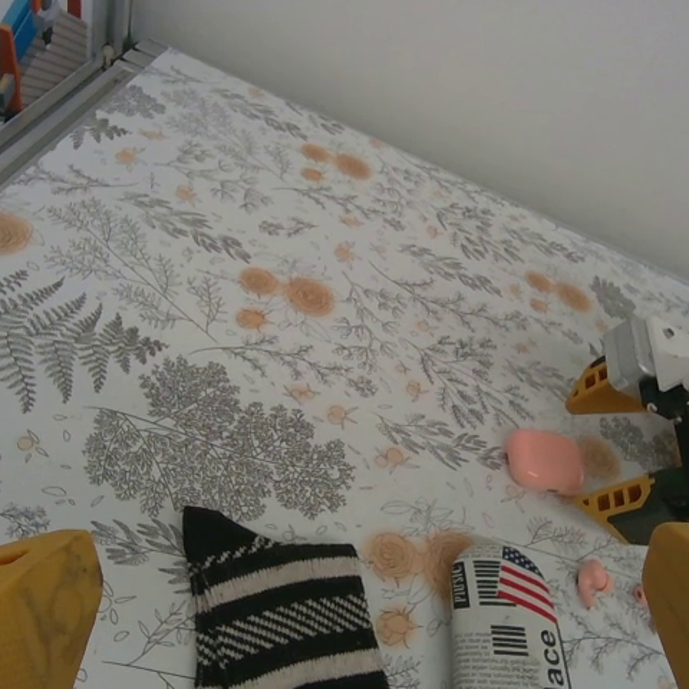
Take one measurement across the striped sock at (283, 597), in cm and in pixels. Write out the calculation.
Actual size ≈ 8.9 cm
Edge pixels: (193, 597), (366, 597)
Size in the image = 366 - 193 = 173 px
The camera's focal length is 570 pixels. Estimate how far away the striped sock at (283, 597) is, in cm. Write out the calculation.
Distance = focal length × actual size / size in the image = 570 × 8.9 / 173 = 29.3 cm
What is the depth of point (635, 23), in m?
0.57
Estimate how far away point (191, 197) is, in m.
0.47
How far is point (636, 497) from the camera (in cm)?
35.1
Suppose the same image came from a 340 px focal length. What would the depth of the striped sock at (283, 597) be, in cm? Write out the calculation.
Distance = focal length × actual size / size in the image = 340 × 8.9 / 173 = 17.5 cm
